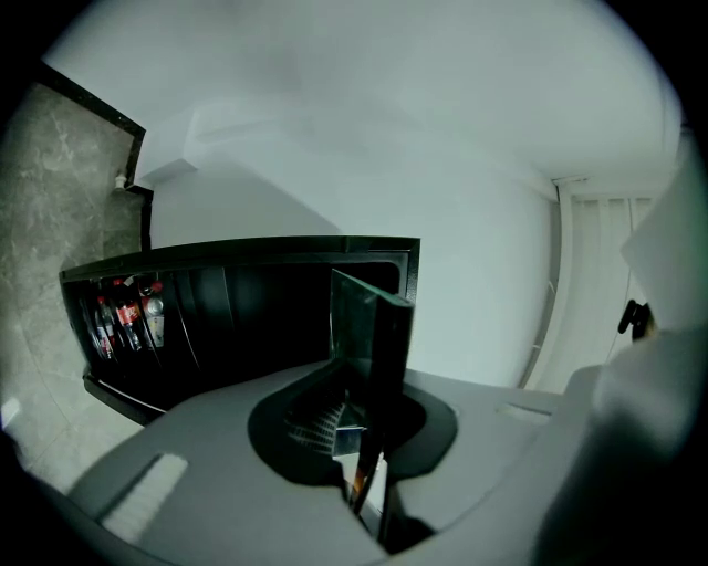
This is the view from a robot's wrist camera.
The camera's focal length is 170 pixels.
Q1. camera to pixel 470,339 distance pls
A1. 79.0 centimetres

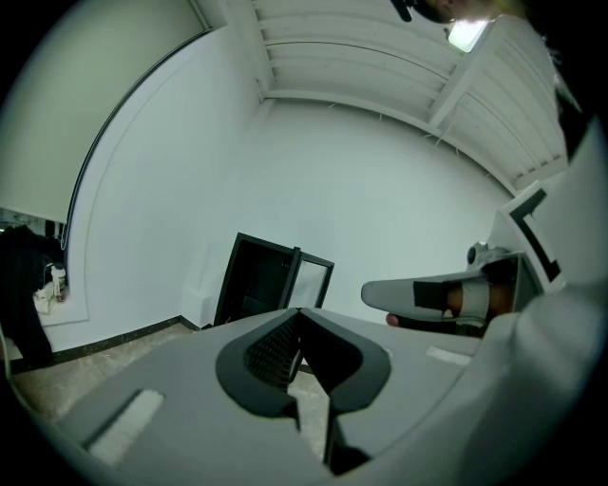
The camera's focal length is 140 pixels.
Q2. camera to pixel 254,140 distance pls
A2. 128.5 centimetres

